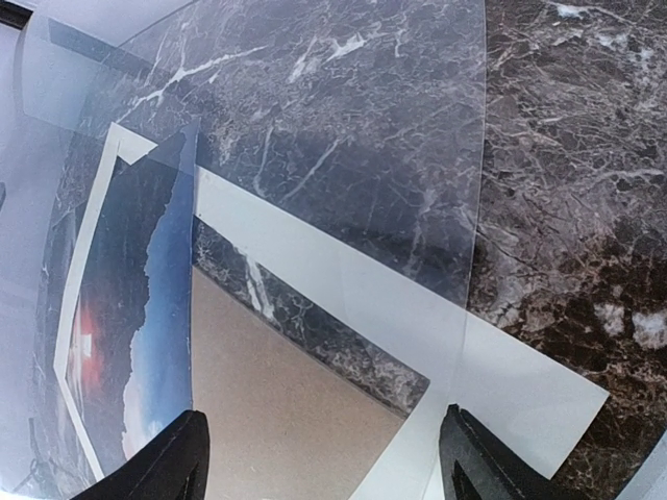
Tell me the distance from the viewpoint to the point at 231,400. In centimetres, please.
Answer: around 15.1cm
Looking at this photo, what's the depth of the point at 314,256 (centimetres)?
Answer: around 13.7cm
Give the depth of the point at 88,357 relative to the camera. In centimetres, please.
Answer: around 27.0cm
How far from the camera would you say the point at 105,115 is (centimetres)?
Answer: around 34.5cm
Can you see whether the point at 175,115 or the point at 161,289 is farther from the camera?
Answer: the point at 175,115
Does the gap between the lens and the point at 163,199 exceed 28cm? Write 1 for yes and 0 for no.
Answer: 0
